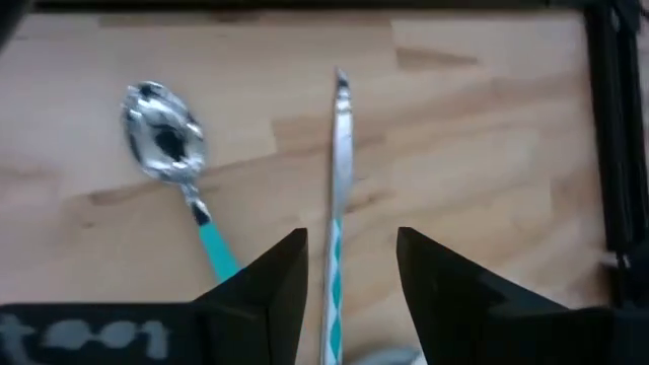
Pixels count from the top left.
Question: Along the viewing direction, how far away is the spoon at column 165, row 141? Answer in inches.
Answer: It's roughly 6.9 in from the lens.

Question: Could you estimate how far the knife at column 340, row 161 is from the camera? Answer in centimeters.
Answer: Roughly 24.4 cm from the viewpoint.

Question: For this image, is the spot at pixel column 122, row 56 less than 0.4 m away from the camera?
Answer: yes

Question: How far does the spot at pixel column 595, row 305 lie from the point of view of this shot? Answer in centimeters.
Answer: I'd say 40.6 cm.

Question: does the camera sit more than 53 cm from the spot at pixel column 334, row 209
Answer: no

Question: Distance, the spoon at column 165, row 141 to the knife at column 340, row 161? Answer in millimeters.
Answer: I get 118 mm.

